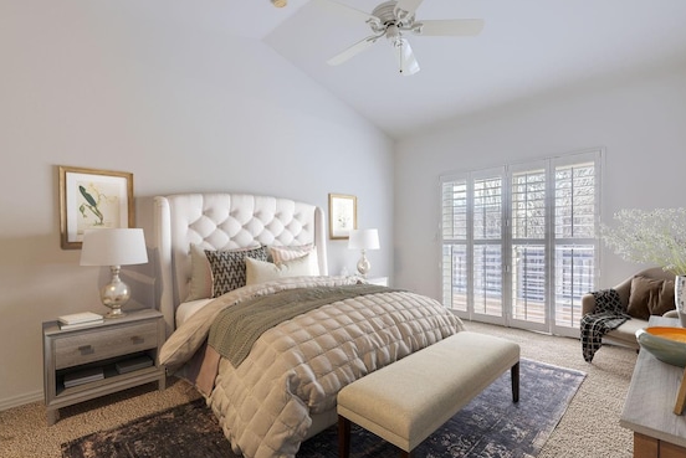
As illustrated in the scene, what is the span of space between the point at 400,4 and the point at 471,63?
1878mm

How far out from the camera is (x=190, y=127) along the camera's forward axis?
3.45 meters

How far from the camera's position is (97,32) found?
2.94m

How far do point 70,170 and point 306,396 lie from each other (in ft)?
8.46

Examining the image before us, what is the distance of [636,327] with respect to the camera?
2786mm

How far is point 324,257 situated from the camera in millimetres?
4323

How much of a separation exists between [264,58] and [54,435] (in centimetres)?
378

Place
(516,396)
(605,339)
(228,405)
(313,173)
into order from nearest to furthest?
1. (228,405)
2. (516,396)
3. (605,339)
4. (313,173)

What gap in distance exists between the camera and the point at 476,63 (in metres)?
3.60

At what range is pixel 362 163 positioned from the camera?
5024 mm

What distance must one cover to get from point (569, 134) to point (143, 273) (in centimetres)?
457

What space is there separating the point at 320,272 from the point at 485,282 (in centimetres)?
216

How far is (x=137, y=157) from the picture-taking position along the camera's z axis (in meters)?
3.14

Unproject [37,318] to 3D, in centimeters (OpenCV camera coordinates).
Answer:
(-229, 68, 269)

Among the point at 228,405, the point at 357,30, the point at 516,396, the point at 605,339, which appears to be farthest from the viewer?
the point at 357,30

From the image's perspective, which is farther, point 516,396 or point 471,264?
point 471,264

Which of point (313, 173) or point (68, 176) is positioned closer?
point (68, 176)

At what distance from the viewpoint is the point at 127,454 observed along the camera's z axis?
6.37 feet

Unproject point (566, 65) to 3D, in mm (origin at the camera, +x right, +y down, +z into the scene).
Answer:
(2215, -1622, 3380)

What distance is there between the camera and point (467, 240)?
462 centimetres

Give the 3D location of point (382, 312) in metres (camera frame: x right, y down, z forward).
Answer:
(0.27, 0.56, 2.30)

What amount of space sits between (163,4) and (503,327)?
493 centimetres
